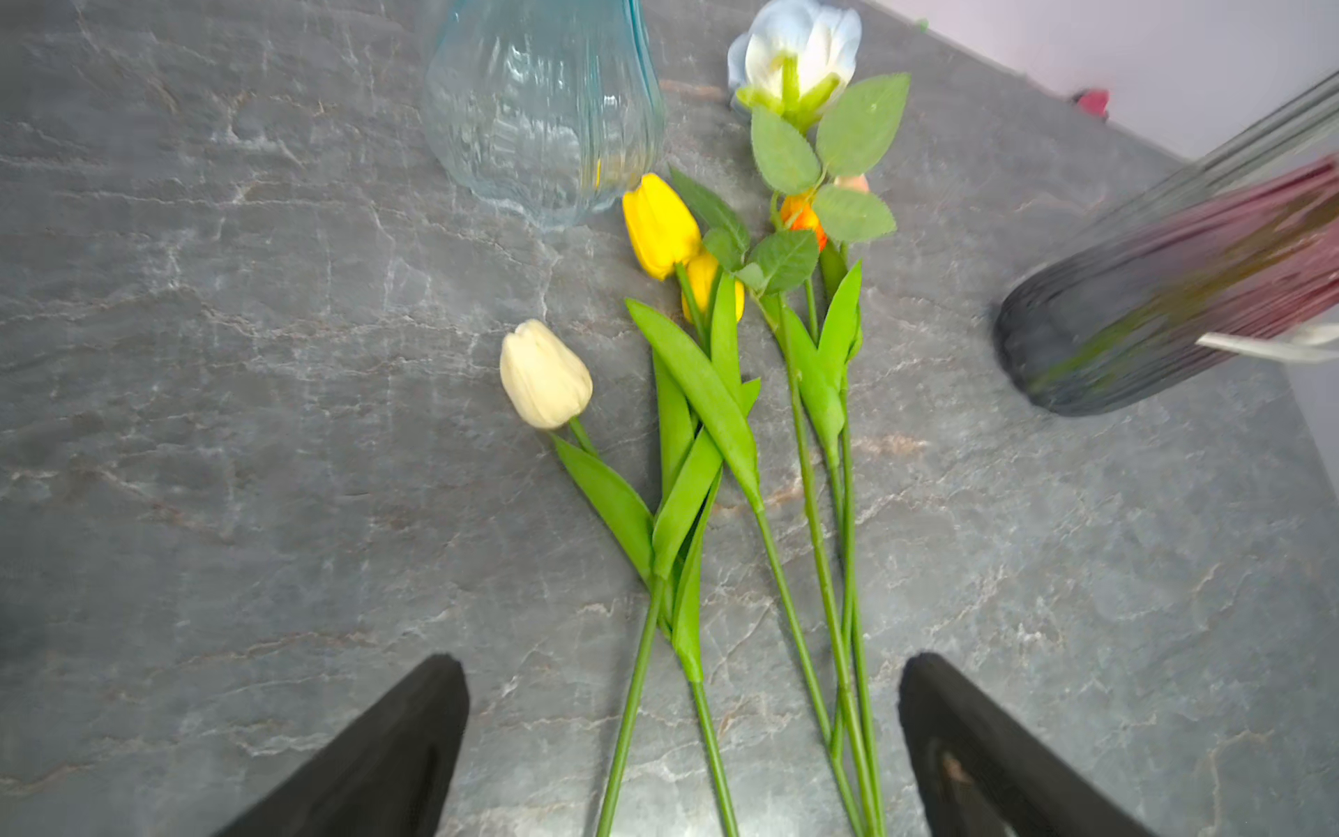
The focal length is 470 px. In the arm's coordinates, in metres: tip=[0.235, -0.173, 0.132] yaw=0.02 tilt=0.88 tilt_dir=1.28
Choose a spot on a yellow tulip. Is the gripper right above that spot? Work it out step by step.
Yellow tulip: at (662, 228)
Going straight down, the gripper lands at: (577, 636)
Offset right in the image ≈ 0.022 m
Offset up in the image ≈ 0.174 m
Image right, in the arm's axes = (cos(yaw), sin(yaw)) = (cos(0.02), sin(0.02)) = (1.000, 0.020)
Image up, in the arm's axes = (-sin(yaw), cos(yaw)) = (-0.020, 1.000)
Move = offset right × image right + offset up × image up = 0.022 × (1.000, 0.020) + 0.174 × (-0.020, 1.000) = (0.019, 0.174) m
Target = tip + move = (0.235, -0.173) + (0.019, 0.174) = (0.254, 0.001) m
Length of the move = √(0.019² + 0.174²) = 0.175 m
Lined up (within 0.02 m)? 0.175 ≥ 0.02, so no
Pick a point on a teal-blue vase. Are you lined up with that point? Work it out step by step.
Teal-blue vase: at (495, 56)
Going straight down, the gripper lands at: (577, 636)
Offset right in the image ≈ -0.058 m
Offset up in the image ≈ 0.195 m
Image right, in the arm's axes = (cos(yaw), sin(yaw)) = (cos(0.02), sin(0.02)) = (1.000, 0.020)
Image up, in the arm's axes = (-sin(yaw), cos(yaw)) = (-0.020, 1.000)
Move = offset right × image right + offset up × image up = -0.058 × (1.000, 0.020) + 0.195 × (-0.020, 1.000) = (-0.062, 0.194) m
Target = tip + move = (0.235, -0.173) + (-0.062, 0.194) = (0.173, 0.021) m
Length of the move = √((-0.062)² + 0.194²) = 0.204 m
Lined up (within 0.02 m)? 0.204 ≥ 0.02, so no
